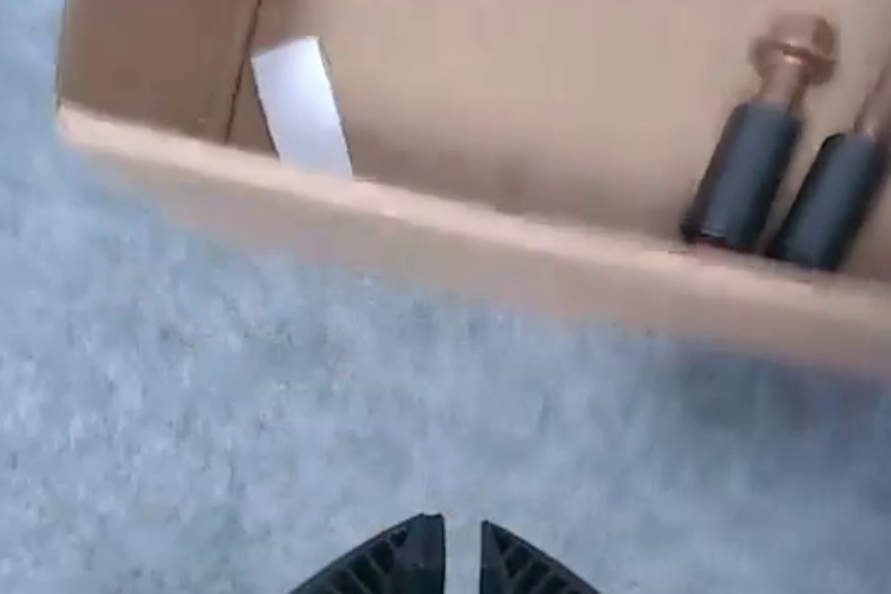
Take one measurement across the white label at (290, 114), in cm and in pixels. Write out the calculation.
Physical size ≈ 1.9 cm
Opposite edges: (266, 121), (335, 104)
Size in the image = √((335 − 266)² + (121 − 104)²) = 71 px
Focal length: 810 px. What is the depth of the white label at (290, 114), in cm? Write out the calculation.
Depth = focal length × physical size ÷ size in the image = 810 × 1.9 ÷ 71 = 21.7 cm
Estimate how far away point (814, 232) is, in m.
0.196
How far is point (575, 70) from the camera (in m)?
0.211
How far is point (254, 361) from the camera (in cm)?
21.2
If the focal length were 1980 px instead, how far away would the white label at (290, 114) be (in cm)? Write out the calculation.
Depth = focal length × physical size ÷ size in the image = 1980 × 1.9 ÷ 71 = 53.0 cm
